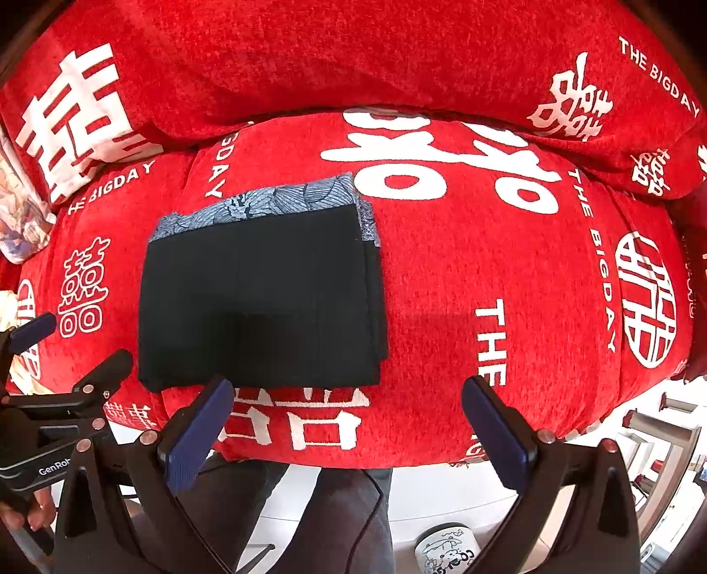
pixel (510, 137) distance from viewpoint	34 cm.
depth to pixel (258, 498)	33 cm.
pixel (510, 137) to pixel (258, 498) straight line	73 cm.
